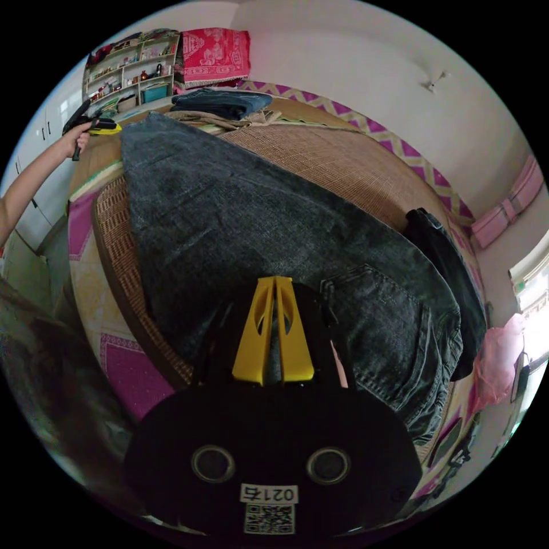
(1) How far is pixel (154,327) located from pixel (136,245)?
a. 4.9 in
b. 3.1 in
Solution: a. 4.9 in
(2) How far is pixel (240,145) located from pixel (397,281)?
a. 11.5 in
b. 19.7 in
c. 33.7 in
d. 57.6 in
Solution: b. 19.7 in
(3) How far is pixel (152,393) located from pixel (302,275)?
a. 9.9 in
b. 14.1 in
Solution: a. 9.9 in
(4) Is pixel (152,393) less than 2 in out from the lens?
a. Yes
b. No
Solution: b. No
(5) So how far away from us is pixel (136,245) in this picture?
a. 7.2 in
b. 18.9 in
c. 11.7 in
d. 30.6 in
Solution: a. 7.2 in
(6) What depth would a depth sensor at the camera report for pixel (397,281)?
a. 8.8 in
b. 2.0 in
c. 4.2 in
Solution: a. 8.8 in
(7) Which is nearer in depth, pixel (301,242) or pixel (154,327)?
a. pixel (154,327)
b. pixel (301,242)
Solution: a. pixel (154,327)
